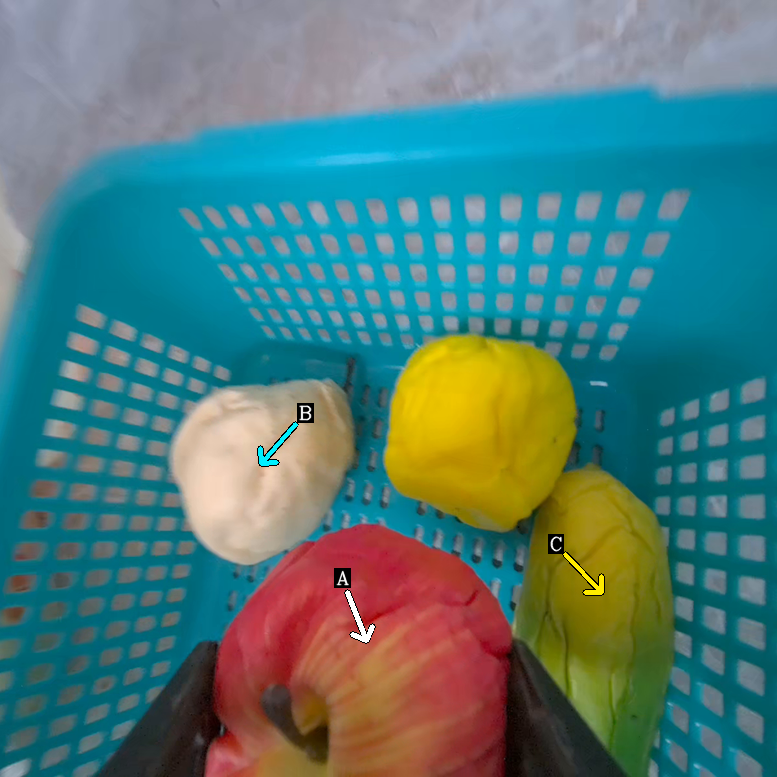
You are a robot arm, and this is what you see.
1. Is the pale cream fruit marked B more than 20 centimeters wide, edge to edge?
No.
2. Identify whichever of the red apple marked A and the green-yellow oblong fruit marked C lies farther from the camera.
The green-yellow oblong fruit.
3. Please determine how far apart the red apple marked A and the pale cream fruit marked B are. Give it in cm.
11.0 centimeters.
